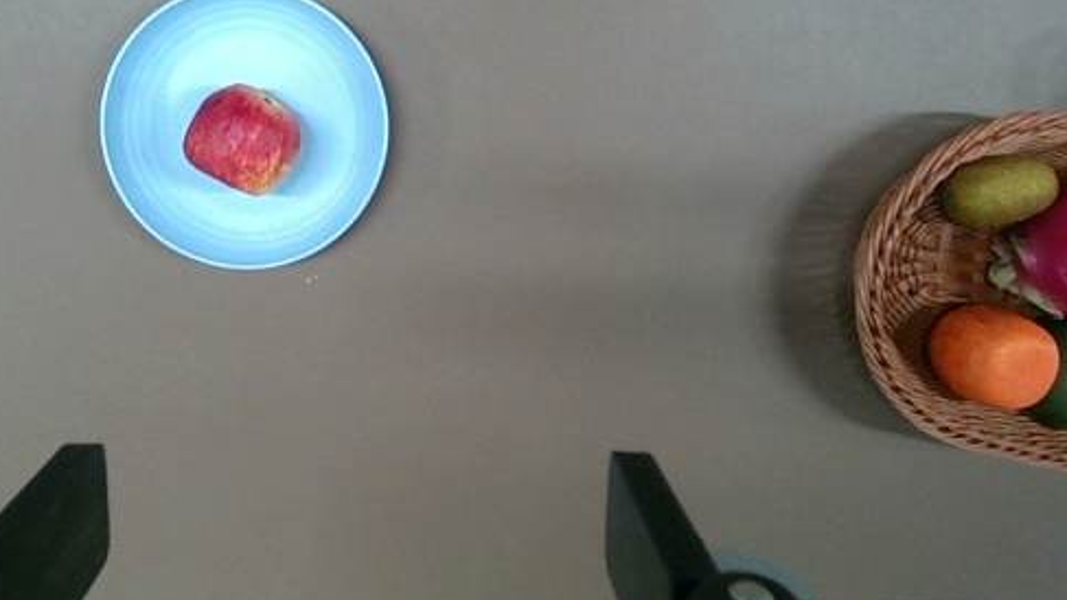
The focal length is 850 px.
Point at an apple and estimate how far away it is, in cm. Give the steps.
Pixel: (242, 139)
Opposite edges: (195, 113), (291, 161)
Size in pixels = √((291 − 195)² + (161 − 113)²) = 107 px
Physical size ≈ 6.8 cm
Depth = focal length × physical size / size in pixels = 850 × 6.8 / 107 = 54.0 cm
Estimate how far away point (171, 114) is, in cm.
60.3
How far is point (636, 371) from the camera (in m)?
0.65
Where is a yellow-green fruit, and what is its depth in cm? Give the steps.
Pixel: (991, 191)
Opposite edges: (999, 156), (999, 226)
Size in pixels = 226 − 156 = 70 px
Physical size ≈ 4.7 cm
Depth = focal length × physical size / size in pixels = 850 × 4.7 / 70 = 57.1 cm
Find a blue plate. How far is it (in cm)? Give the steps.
Pixel: (266, 38)
Opposite edges: (101, 125), (386, 125)
Size in pixels = 386 − 101 = 285 px
Physical size ≈ 19.8 cm
Depth = focal length × physical size / size in pixels = 850 × 19.8 / 285 = 59.1 cm
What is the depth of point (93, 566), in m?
0.14
